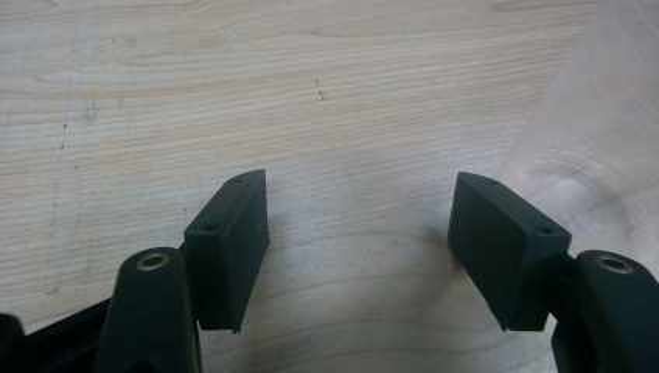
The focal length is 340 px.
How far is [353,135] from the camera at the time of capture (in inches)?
5.05

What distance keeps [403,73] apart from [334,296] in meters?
0.096

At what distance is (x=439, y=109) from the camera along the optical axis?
0.135m

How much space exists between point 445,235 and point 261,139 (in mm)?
74

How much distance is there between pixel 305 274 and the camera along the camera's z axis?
0.104 metres

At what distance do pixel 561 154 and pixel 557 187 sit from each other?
15 mm

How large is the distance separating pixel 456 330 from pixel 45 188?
0.468ft

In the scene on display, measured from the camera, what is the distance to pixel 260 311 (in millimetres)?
98

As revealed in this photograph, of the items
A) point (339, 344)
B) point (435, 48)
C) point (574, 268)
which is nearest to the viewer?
point (574, 268)

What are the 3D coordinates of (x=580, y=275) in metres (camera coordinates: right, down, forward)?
(0.045, 0.016, 0.060)

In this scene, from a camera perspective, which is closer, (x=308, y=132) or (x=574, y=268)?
(x=574, y=268)

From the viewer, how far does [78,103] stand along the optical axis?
0.135 m

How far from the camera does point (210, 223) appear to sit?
0.069m

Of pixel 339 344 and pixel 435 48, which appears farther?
pixel 435 48

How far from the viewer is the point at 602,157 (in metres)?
0.124

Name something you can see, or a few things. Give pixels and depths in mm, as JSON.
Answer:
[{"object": "cup", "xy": [599, 140], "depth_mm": 128}]

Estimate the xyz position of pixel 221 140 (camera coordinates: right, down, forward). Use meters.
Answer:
(-0.041, -0.017, 0.127)

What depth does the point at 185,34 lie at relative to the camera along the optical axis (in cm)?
15.5
